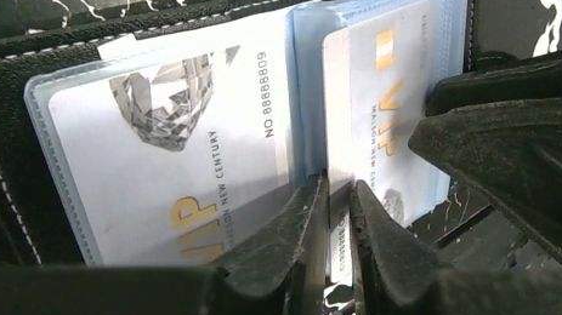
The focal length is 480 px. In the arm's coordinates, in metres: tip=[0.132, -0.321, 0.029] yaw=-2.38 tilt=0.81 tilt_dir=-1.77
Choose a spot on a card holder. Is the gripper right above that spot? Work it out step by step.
Card holder: pixel (16, 223)
Where the gripper would land: (336, 190)
Error right in the picture: about -0.081 m
Error up in the picture: about 0.016 m (measured in the arm's xy plane; from this camera angle, the point appears below the landing spot)
Picture right, in the arm's axes = (cos(yaw), sin(yaw)) = (cos(-2.38), sin(-2.38)) = (-0.724, -0.690)
Picture up, in the arm's axes = (-sin(yaw), cos(yaw)) = (0.690, -0.724)
Move = error right * picture right + error up * picture up = -0.081 * (-0.724, -0.690) + 0.016 * (0.690, -0.724) = (0.070, 0.044) m
New position = tip + move = (0.132, -0.321) + (0.070, 0.044) = (0.202, -0.277) m
Length of the move = sqrt(0.070^2 + 0.044^2) = 0.083 m
Lined up (within 0.02 m)? 0.083 >= 0.02, so no
